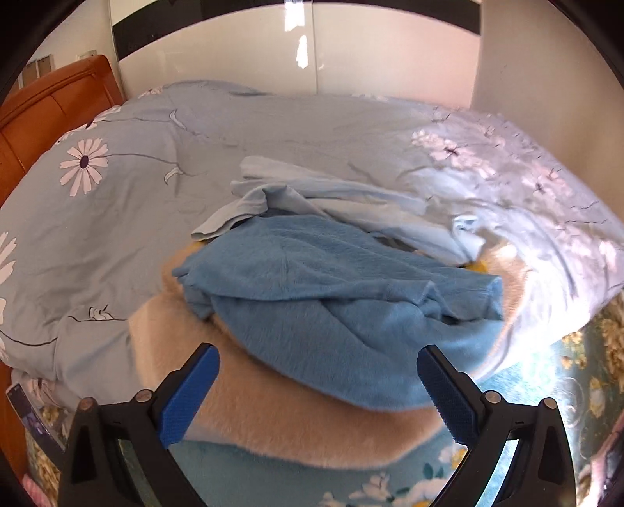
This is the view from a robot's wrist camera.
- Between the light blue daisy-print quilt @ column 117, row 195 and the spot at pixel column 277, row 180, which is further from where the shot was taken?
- the light blue daisy-print quilt @ column 117, row 195
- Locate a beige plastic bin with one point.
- There isn't a beige plastic bin in this view.
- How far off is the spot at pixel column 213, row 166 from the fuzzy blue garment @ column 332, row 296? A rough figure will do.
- 19 inches
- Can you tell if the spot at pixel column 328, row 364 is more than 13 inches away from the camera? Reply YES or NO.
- NO
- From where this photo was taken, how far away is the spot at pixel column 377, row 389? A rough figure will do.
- 6 inches
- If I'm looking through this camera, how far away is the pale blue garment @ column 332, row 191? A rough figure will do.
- 11 inches
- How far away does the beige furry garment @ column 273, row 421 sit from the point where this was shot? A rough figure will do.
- 6 inches
